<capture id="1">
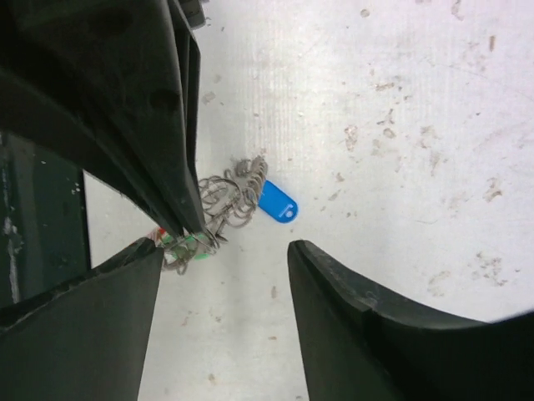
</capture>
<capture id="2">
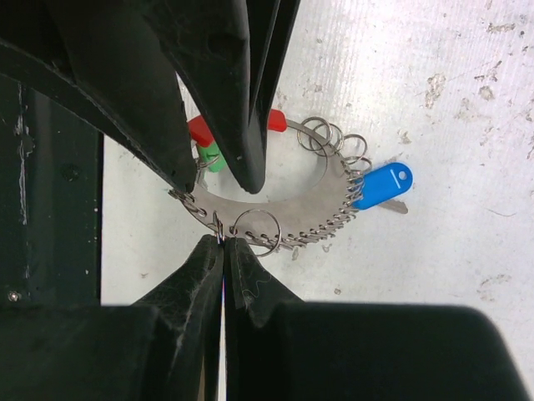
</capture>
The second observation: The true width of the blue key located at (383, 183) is 2.3 cm.
